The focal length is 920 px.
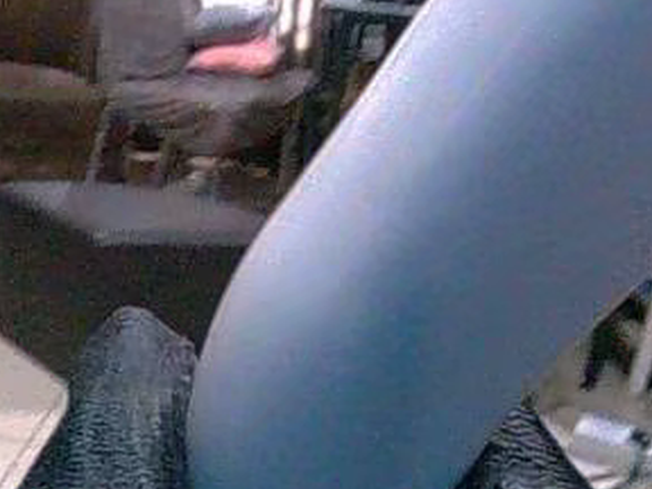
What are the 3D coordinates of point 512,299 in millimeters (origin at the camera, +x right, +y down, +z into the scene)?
(12, 4, 64)

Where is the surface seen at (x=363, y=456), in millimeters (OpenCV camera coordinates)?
(3, 15, 64)

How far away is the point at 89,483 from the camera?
6.3 cm

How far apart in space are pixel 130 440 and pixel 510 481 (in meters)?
0.03

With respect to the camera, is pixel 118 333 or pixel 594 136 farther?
pixel 118 333

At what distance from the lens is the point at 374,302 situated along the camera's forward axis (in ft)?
0.21

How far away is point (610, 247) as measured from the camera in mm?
66

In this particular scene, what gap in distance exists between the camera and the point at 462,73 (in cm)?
6.5

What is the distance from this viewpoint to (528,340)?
0.216 ft

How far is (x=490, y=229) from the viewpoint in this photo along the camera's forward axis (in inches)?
2.49

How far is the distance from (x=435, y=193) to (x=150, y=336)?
0.04 meters

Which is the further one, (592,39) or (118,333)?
(118,333)

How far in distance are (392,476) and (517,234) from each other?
1.9 cm

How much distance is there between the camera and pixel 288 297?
0.218 feet

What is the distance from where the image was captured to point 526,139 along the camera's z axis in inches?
2.47

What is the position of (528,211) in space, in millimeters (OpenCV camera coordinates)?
(13, -2, 63)

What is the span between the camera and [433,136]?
0.06 metres
